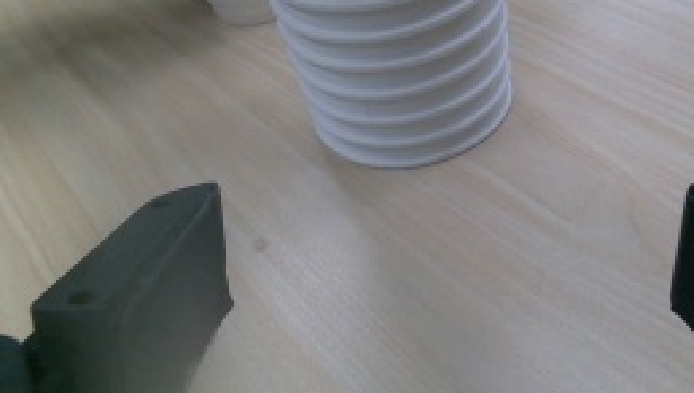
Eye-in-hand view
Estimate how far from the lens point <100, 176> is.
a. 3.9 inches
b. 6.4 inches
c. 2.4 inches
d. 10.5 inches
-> d.
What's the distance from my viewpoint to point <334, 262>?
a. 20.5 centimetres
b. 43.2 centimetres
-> a.
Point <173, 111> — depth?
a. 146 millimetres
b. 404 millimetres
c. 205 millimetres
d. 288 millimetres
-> d.
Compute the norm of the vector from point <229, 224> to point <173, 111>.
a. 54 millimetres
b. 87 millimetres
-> b.
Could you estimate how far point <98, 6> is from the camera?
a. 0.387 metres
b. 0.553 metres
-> a.
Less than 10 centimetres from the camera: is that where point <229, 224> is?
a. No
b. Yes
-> a.
